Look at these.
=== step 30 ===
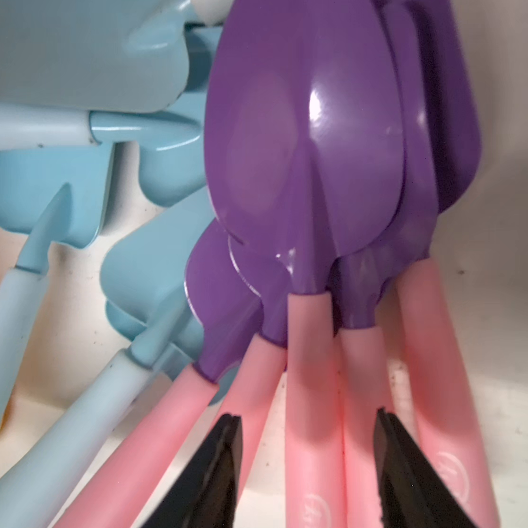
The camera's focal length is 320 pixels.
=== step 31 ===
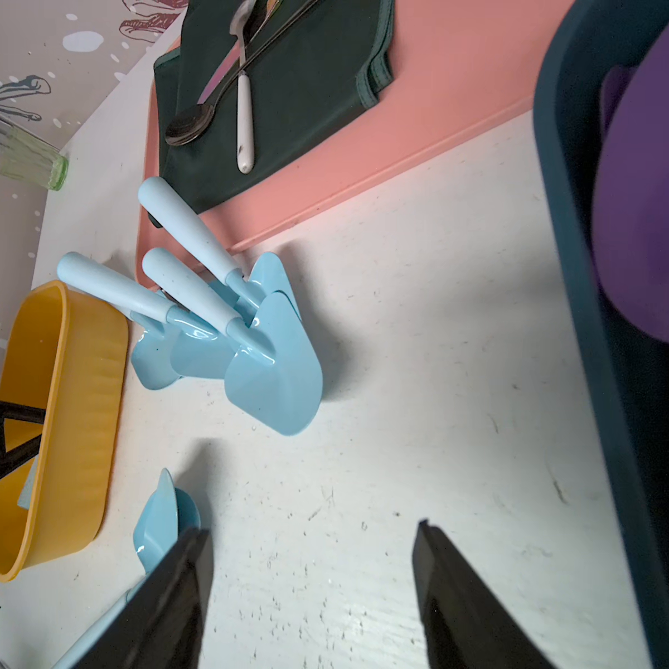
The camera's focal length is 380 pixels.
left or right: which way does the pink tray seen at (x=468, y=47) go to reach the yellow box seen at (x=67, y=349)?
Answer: left
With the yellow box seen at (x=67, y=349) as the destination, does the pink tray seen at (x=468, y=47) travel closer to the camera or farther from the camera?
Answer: farther
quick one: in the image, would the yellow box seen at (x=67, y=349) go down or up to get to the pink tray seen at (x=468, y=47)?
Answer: up
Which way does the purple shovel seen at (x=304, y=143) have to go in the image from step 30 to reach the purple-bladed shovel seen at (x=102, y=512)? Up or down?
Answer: down
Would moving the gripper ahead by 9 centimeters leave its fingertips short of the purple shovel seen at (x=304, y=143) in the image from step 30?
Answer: No
